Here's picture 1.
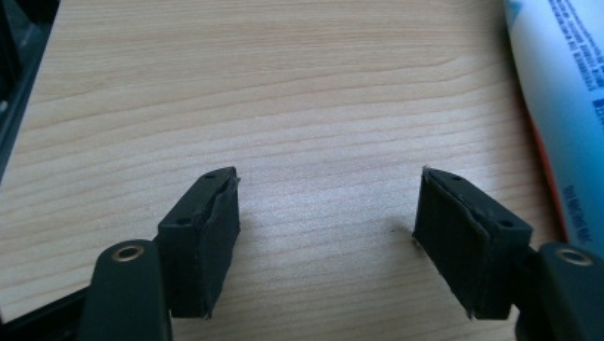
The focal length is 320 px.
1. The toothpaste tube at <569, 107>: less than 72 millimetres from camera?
no
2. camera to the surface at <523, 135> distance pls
It's 131 millimetres away.
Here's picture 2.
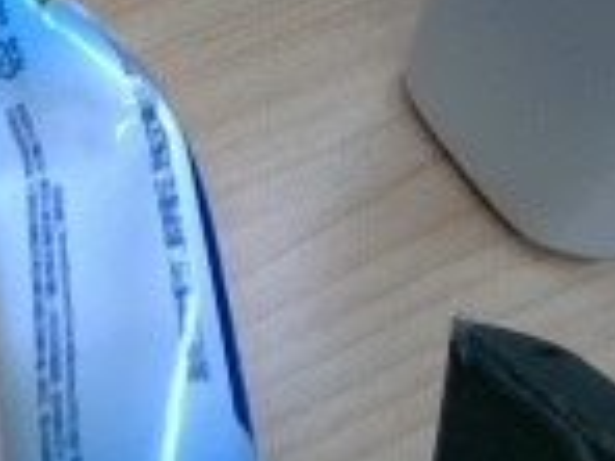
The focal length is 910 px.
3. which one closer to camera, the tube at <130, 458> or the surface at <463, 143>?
That's the tube at <130, 458>.
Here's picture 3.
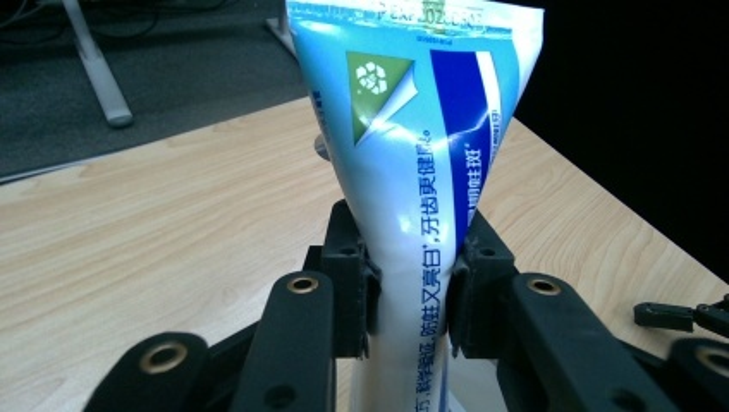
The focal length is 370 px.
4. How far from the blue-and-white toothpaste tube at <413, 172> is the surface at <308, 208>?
Somewhere around 270 millimetres.
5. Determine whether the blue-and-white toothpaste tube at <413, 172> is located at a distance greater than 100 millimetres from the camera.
no
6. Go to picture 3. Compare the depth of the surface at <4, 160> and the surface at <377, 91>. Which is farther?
My answer is the surface at <4, 160>.
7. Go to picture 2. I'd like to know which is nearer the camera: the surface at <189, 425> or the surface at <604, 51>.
Going with the surface at <189, 425>.
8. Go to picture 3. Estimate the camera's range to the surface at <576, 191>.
It's roughly 429 millimetres from the lens.
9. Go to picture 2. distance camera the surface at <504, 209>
About 203 millimetres.
